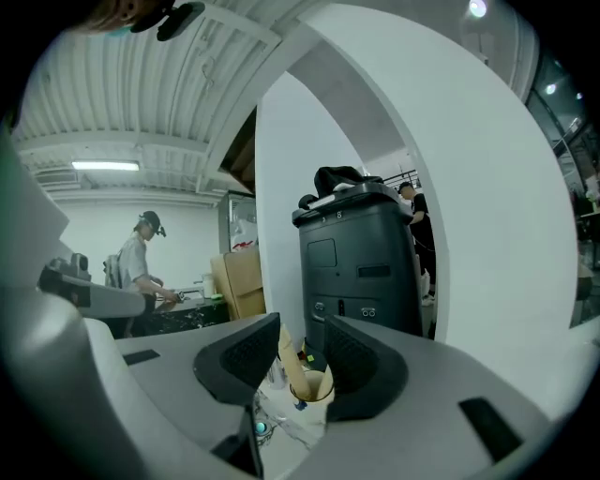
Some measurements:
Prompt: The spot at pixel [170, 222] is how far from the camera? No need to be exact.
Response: 2.25 metres.

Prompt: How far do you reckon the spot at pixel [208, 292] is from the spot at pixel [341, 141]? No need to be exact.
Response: 2.83 metres.

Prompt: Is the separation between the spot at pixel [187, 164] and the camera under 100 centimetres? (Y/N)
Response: N.

